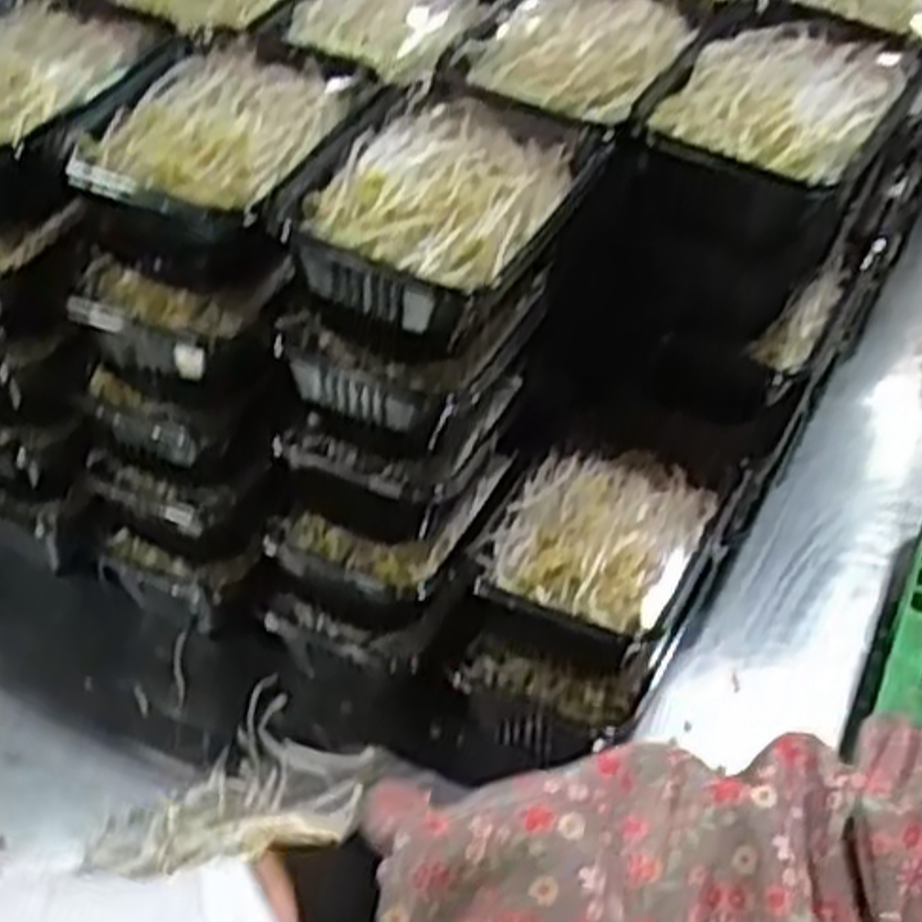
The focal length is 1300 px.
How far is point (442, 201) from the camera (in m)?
0.627
